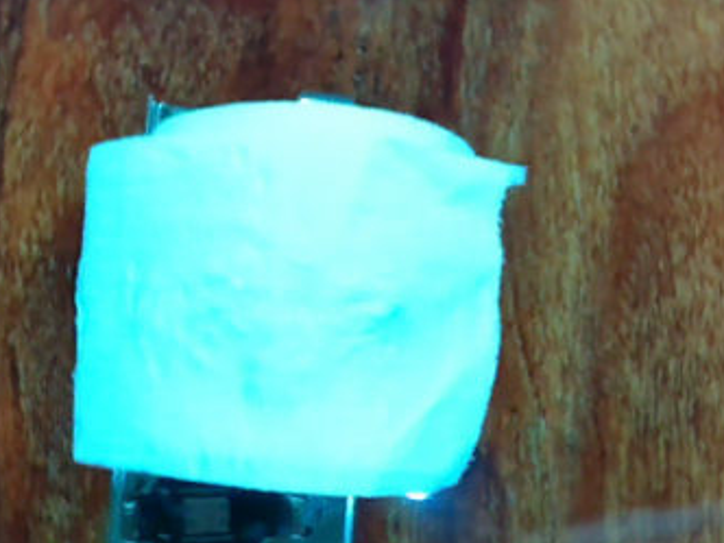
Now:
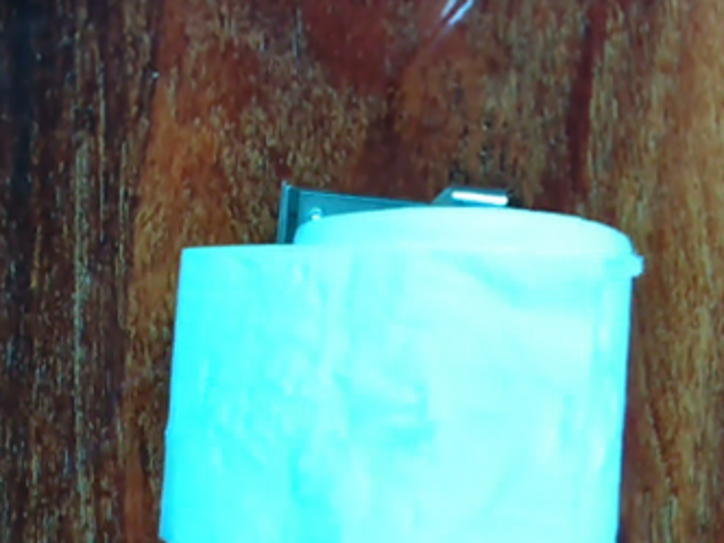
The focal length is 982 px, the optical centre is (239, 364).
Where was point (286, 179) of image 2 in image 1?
[158, 99]
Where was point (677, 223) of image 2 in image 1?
[547, 150]
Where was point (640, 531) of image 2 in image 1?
[507, 450]
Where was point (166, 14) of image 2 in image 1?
out of view
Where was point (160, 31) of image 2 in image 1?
out of view
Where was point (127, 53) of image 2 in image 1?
out of view
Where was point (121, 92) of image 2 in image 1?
out of view
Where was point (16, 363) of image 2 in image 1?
out of view
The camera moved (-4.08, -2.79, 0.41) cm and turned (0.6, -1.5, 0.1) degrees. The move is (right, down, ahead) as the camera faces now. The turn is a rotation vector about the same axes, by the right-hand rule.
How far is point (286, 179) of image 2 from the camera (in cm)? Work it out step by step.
Match in image 1: (158, 99)
Lens distortion: small
With the camera's turn undone = (158, 99) rotated by (-0.6, 1.5, -0.1) degrees = (184, 111)
Parallax in x = 184 - 286 = -102 px
Pixels from centre = 184 - 239 = -55 px
Depth = (focal length × move right - pixels from centre × move ahead) / parallax = (982 × (-4.08) - (-55) × 0.41) / (-102) = (-4006.56 - (-22.55)) / (-102) = -3984.01 / (-102) = 39.1 cm
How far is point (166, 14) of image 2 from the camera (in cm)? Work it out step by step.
Match in image 1: out of view, so can't triangulate
Estimated depth ≈ 39.4 cm
